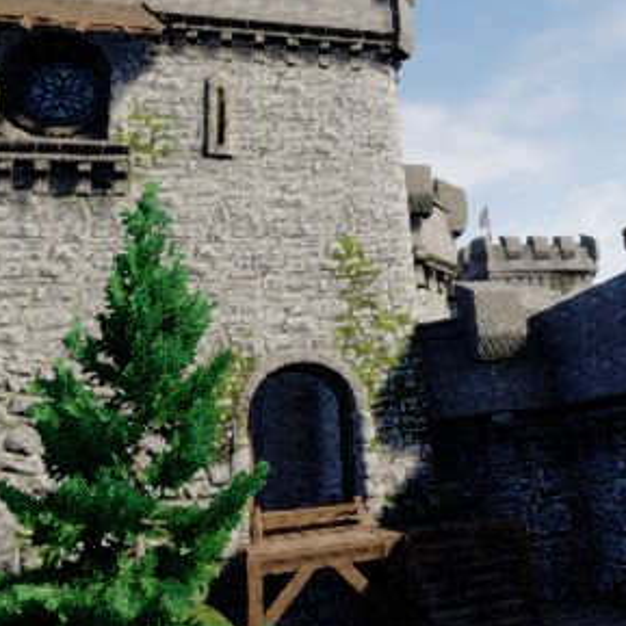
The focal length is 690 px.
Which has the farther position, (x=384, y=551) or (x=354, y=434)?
(x=354, y=434)

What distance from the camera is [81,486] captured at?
8.90m

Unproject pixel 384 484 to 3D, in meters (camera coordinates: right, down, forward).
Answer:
(1.94, 4.21, 18.68)

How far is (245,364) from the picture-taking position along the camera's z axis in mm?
18718

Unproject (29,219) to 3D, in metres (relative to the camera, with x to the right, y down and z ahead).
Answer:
(-7.10, -2.51, 18.58)

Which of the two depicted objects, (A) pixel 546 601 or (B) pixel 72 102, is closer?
(A) pixel 546 601

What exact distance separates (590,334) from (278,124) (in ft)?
34.7

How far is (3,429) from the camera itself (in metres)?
17.1

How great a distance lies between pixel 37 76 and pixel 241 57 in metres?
5.75

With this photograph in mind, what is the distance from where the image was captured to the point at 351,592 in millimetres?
17401

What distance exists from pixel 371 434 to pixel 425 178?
33.7ft

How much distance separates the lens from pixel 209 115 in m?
19.8

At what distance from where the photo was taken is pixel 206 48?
801 inches

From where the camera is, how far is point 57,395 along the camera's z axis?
32.5 feet

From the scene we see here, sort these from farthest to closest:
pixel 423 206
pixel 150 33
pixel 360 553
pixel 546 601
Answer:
1. pixel 423 206
2. pixel 150 33
3. pixel 546 601
4. pixel 360 553

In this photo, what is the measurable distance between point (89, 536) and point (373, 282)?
11.3m

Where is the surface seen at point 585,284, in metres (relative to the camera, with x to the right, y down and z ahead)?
(23.17, -2.38, 56.79)

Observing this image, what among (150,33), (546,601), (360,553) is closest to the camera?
(360,553)

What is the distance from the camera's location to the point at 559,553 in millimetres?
18217

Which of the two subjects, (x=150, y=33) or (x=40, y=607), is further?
(x=150, y=33)

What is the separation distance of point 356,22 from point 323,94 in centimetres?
273

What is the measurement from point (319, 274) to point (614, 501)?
30.7ft

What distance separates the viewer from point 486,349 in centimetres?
1807
